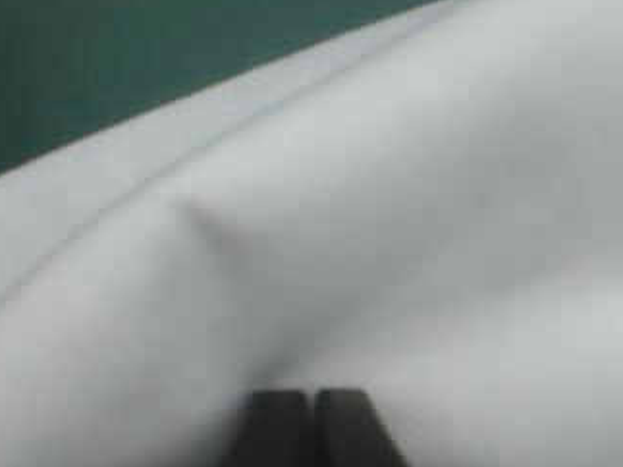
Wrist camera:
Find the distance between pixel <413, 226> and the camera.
about 11.6 cm

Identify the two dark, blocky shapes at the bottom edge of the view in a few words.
The gripper's finger tips

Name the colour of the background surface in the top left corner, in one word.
Green

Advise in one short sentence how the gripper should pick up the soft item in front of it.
Pinch a raised fold gently and lift slowly so it doesn't slip or get pulled out of shape.

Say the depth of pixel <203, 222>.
about 11.1 cm

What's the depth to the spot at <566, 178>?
about 12.0 cm

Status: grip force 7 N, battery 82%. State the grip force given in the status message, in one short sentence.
The grip force is 7 N.

